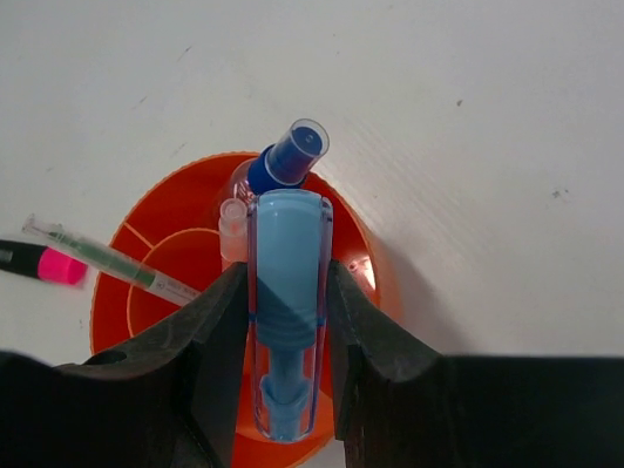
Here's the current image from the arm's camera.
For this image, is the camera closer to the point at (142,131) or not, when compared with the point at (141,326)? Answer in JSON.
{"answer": false}
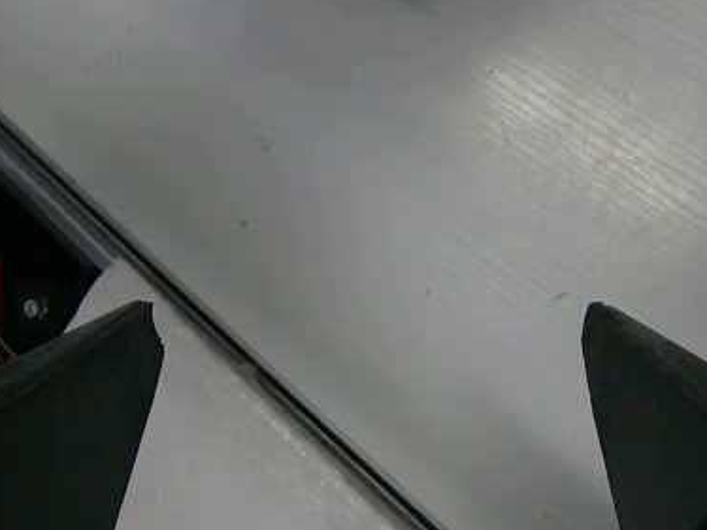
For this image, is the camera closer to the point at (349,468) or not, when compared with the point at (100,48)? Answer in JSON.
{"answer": true}
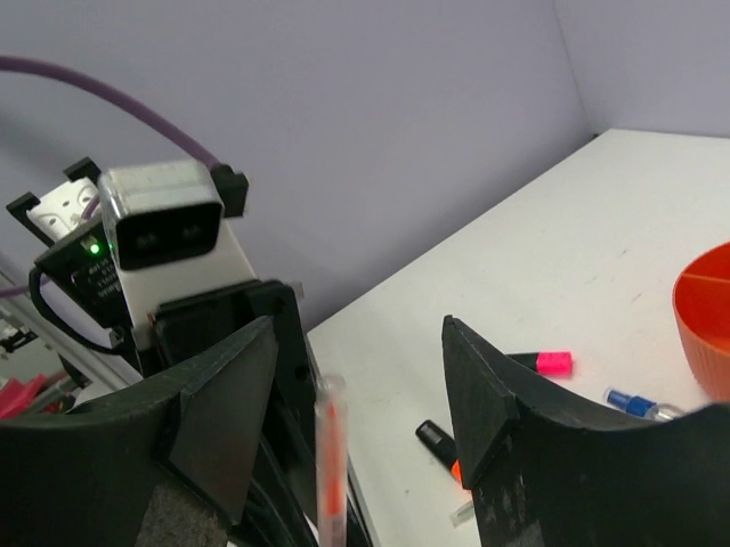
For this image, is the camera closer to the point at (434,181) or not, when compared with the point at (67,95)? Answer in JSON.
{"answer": false}
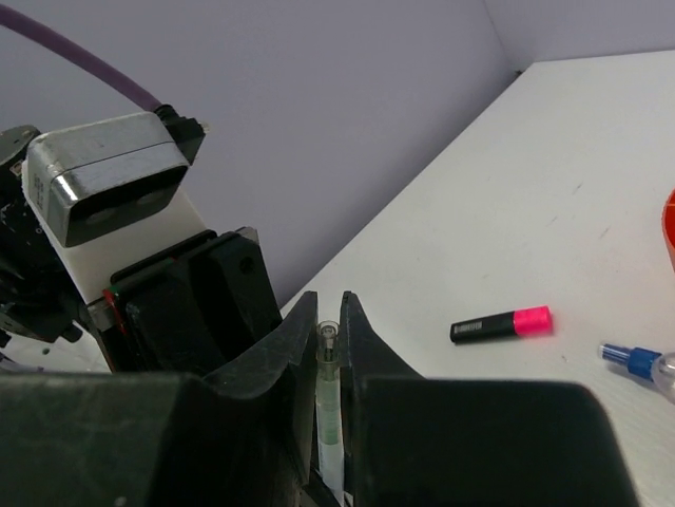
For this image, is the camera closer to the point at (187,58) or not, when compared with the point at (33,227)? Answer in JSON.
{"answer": false}
